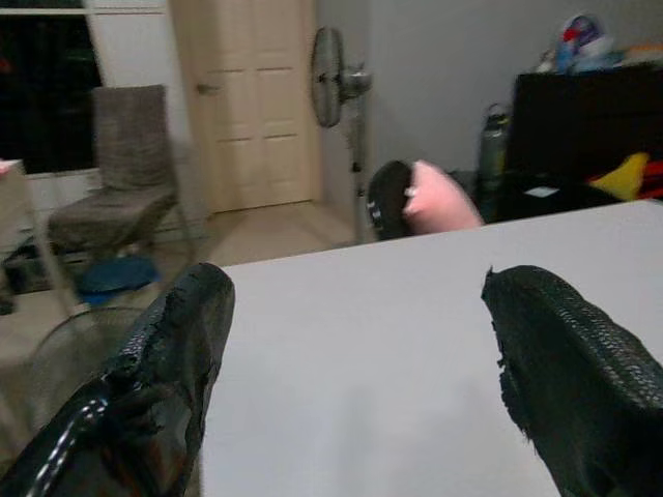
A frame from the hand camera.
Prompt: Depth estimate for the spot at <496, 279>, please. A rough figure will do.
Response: About 10 centimetres from the camera.

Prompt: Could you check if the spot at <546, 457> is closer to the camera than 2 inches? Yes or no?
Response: no

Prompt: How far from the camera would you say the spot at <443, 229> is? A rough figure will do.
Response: Close to 87 centimetres.

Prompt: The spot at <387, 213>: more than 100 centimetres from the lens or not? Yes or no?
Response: no

